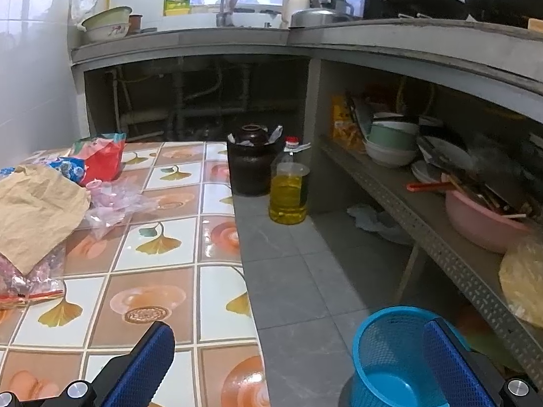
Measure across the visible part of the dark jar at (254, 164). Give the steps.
Actual span ≈ 33.0 cm
Edge pixels: (254, 124), (254, 196)
Span in the image = 196 − 124 = 72 px
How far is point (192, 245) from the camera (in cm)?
31.3
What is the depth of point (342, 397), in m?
0.635
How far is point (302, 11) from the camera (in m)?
0.896
